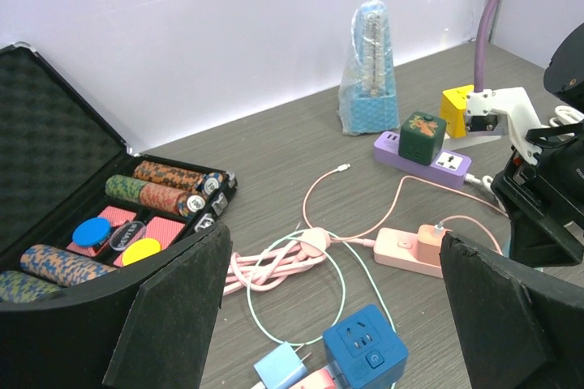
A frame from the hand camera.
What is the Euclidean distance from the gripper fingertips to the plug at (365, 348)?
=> Roughly 0.201 m
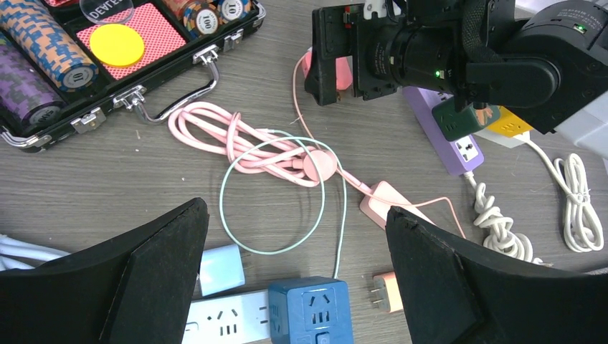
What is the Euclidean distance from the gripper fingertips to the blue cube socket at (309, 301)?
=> Roughly 0.146 m
